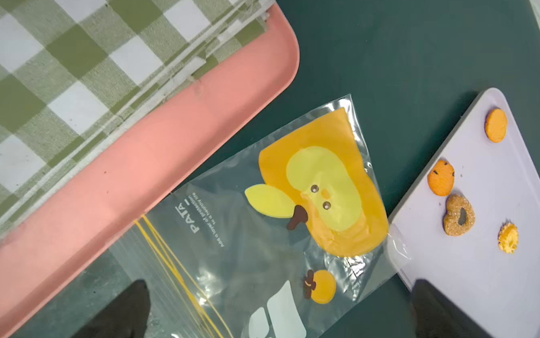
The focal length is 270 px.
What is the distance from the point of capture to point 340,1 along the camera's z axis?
253mm

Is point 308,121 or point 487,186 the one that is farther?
point 487,186

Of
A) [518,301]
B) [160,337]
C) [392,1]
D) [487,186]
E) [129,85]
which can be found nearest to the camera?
[129,85]

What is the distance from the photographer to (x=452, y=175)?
0.326 metres

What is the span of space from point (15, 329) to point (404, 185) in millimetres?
339

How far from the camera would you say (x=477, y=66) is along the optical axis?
0.340 metres

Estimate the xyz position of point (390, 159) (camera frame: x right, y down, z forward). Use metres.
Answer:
(0.132, -0.011, 0.293)

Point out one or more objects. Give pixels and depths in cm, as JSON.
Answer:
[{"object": "folded green checked cloth", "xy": [41, 36], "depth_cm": 15.5}, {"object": "pink tray", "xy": [188, 145], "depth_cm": 20.7}, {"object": "brown heart", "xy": [459, 215], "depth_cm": 33.5}, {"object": "bag", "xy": [272, 246], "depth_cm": 24.7}]

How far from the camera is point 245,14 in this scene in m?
0.205

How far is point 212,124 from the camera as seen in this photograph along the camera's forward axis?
213 millimetres

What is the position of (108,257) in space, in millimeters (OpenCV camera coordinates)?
(-112, 56, 198)

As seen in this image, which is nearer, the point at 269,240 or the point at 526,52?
the point at 269,240

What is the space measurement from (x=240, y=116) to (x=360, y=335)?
24.8 cm

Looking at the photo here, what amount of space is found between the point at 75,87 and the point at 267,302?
21.1cm

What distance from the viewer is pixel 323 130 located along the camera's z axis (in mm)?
252

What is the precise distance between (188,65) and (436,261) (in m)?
0.344

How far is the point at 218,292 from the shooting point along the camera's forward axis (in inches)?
9.01

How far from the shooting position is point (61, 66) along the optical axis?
0.162m
